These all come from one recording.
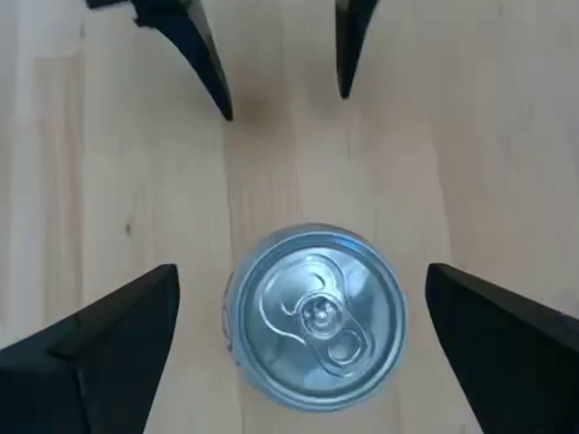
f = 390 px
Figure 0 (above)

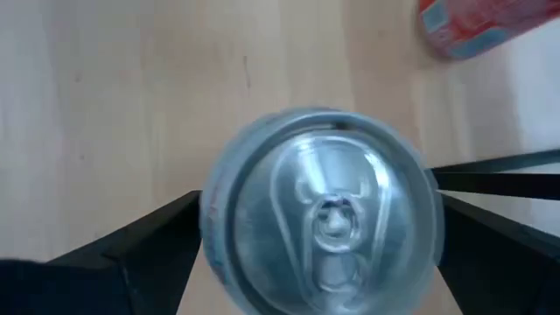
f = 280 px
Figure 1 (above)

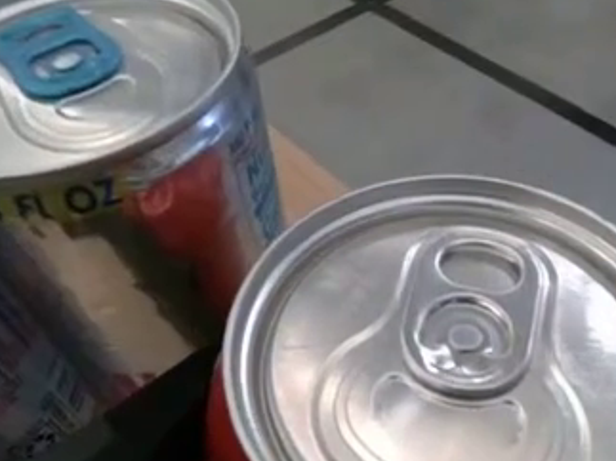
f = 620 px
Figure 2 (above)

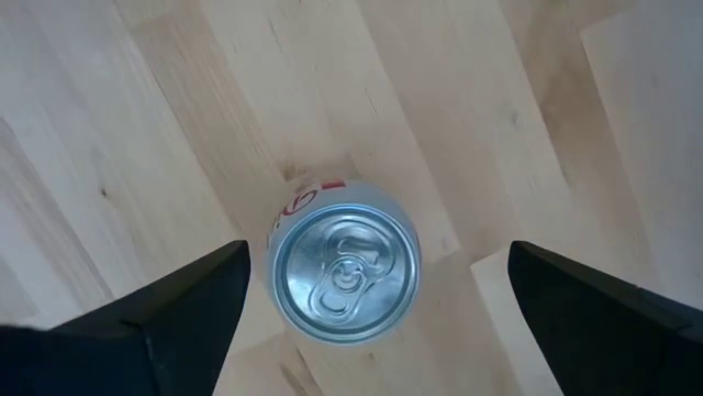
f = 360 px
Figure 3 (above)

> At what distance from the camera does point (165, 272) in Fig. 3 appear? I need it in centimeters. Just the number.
25
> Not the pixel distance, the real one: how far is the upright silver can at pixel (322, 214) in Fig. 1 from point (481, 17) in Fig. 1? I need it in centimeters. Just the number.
18
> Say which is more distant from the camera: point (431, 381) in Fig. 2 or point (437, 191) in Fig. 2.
point (437, 191) in Fig. 2
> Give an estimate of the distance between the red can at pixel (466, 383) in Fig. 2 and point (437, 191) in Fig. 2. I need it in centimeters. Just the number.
3
